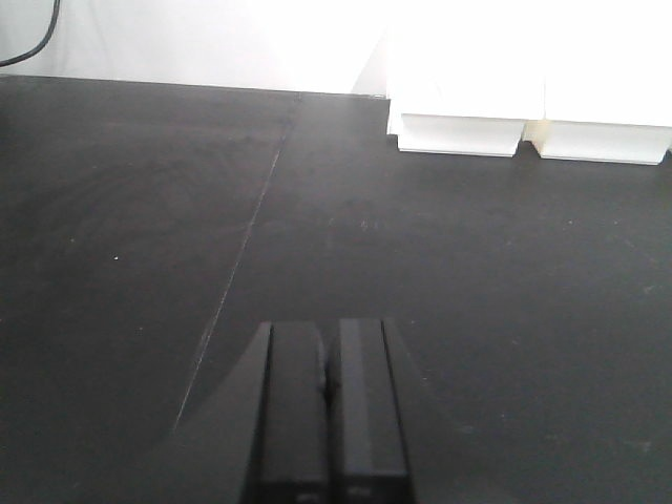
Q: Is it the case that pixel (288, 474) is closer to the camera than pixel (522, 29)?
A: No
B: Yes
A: B
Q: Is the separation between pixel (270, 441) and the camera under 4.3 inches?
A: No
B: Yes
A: B
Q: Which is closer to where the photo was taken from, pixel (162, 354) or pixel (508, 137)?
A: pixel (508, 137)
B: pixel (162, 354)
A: B
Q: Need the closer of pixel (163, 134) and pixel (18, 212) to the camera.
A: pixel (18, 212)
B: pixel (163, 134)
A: A
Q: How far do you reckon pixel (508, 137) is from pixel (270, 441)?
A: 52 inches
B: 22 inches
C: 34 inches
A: B
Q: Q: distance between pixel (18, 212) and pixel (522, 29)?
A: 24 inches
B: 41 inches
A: A
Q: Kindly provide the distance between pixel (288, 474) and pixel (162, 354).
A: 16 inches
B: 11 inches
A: B
